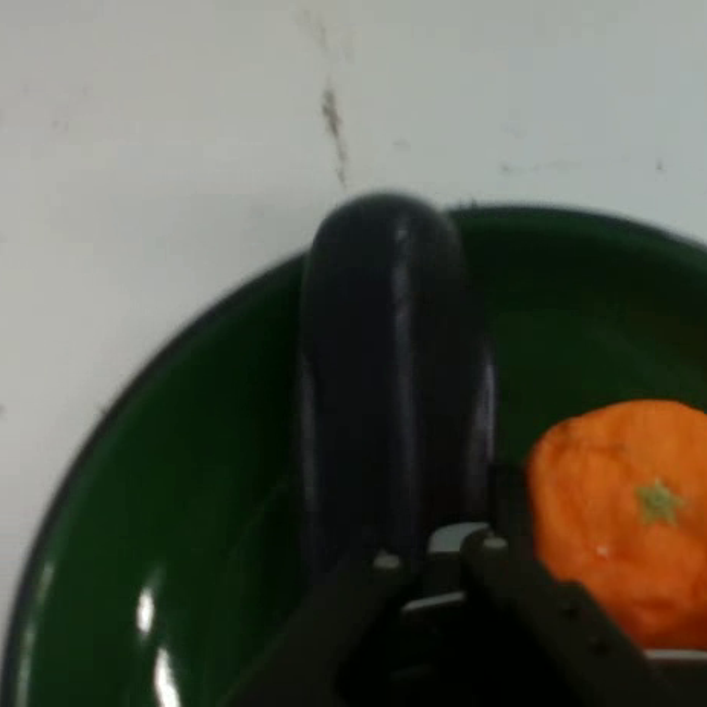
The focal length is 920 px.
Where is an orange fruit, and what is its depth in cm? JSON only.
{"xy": [645, 484], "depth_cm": 16.1}
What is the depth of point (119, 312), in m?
0.274
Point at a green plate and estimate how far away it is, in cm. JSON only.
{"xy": [164, 573], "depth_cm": 22.8}
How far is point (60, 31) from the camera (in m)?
0.324
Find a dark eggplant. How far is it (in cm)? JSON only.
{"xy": [394, 448], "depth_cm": 18.5}
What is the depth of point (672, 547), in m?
0.154
